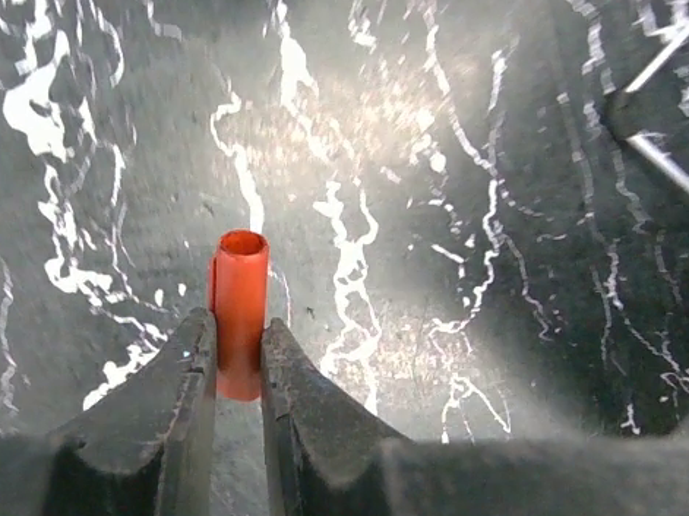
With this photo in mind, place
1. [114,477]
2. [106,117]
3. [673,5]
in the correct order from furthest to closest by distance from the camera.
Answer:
[673,5] > [106,117] > [114,477]

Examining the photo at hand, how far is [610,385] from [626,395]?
0.40 inches

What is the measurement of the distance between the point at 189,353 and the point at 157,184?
0.668ft

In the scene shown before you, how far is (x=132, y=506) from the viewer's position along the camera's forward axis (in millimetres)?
44

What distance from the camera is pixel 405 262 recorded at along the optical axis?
12.51 inches

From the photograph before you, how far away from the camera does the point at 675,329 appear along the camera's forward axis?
13.54 inches

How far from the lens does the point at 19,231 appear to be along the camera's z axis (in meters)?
0.284

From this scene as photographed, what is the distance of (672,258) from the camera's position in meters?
0.341

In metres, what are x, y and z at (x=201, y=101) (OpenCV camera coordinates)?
(-0.069, -0.075, 0.295)

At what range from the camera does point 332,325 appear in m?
0.313

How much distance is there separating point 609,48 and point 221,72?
7.46 inches

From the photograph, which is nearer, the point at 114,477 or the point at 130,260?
the point at 114,477

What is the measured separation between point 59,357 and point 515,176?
0.787 feet

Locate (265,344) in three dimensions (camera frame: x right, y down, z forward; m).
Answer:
(-0.015, 0.016, 0.120)

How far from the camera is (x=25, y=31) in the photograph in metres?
0.279

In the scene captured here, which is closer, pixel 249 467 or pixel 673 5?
pixel 249 467

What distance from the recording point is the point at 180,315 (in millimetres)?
300
